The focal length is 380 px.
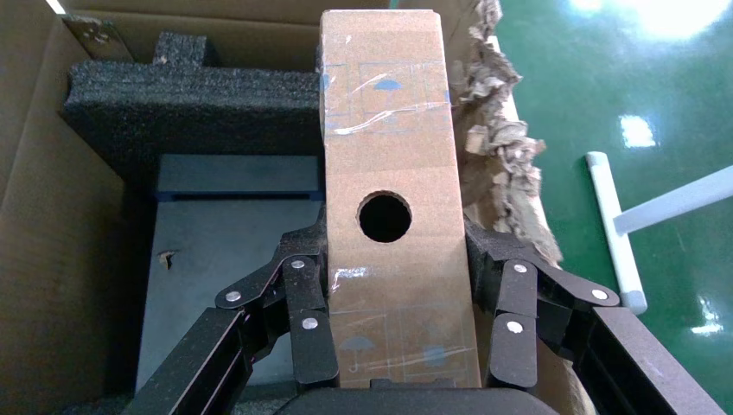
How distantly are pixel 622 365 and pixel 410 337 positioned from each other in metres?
0.06

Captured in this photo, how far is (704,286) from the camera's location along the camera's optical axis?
3.739 ft

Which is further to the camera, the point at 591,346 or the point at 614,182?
the point at 614,182

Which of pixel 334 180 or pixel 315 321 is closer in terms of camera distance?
pixel 315 321

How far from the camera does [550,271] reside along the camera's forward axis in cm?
11.3

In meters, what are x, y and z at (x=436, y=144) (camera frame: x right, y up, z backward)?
(0.025, 0.025, -0.140)

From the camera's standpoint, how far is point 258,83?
31.4 cm

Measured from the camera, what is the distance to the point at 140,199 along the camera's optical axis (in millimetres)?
427

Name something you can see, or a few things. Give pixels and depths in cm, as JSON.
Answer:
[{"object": "ragged torn wall", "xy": [501, 147], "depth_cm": 16.1}, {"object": "tape strips", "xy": [377, 117], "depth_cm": 14.0}, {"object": "dark grey panel", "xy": [229, 234], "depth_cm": 36.4}, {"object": "black foam blocks", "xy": [194, 107], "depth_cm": 30.3}]

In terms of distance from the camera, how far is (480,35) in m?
0.18

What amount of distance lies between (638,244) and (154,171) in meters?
1.29

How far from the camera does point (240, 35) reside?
0.33 m

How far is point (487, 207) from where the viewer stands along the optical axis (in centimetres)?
16.8

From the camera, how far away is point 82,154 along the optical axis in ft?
1.06

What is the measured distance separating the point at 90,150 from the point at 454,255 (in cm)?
35.2

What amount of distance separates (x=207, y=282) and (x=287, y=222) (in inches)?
3.62

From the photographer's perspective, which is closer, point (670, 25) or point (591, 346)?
point (591, 346)

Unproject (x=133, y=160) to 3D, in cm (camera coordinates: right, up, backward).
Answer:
(-22.6, 4.9, -35.9)
